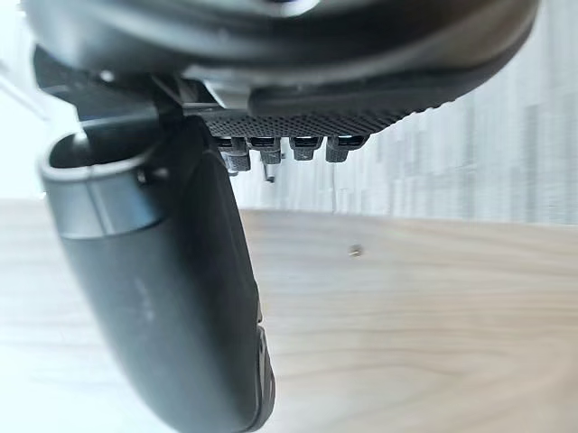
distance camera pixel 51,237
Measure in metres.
approx. 0.143 m

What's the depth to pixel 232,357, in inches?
approx. 2.6 in

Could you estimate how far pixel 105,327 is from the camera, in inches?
approx. 2.2 in

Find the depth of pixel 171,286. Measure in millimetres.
approx. 53 mm

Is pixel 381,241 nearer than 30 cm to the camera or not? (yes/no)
yes

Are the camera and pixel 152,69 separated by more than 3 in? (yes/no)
no

